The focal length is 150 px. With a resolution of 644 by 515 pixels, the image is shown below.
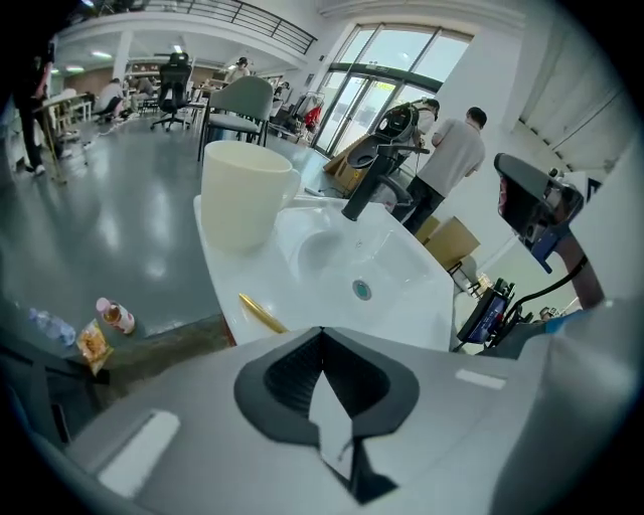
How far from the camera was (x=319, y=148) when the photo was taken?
377.0 centimetres

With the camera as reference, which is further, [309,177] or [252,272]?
[309,177]

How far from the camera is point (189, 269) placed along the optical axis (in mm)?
540

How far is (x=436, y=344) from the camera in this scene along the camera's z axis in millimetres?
207

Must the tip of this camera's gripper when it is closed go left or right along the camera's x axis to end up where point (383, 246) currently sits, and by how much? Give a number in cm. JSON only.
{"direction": "right", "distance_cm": 18.8}

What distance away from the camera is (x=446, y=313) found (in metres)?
0.275

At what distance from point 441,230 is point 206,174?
9.014 ft

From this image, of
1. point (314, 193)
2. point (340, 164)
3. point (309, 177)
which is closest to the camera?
point (314, 193)

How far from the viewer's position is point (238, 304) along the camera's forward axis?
12.5 cm

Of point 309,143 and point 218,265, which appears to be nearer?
point 218,265

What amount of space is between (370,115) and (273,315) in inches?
164.47

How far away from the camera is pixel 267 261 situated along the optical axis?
17.2cm

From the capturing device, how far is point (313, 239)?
25.8cm

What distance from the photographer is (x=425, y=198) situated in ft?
3.628

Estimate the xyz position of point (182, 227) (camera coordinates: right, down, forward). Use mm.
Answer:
(-734, -135, 633)

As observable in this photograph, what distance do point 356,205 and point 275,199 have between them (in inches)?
9.20

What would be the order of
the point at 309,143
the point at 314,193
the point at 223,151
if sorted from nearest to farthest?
the point at 223,151 → the point at 314,193 → the point at 309,143

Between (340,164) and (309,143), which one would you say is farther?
(309,143)

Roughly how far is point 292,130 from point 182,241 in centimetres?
468.1

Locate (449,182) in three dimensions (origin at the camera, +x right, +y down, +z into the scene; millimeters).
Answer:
(1067, -593, 979)

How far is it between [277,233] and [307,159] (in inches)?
117.90

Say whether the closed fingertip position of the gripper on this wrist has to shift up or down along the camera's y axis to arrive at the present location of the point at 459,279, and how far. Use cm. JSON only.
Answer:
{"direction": "down", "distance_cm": 35.4}

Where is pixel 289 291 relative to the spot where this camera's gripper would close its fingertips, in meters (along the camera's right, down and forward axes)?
(-0.044, -0.010, 0.057)

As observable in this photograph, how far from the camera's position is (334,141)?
337.7 centimetres

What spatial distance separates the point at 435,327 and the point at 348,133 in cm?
423.9

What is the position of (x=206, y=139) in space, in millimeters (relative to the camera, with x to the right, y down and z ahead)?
(-886, -883, 837)

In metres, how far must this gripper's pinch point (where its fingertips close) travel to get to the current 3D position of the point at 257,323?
0.068
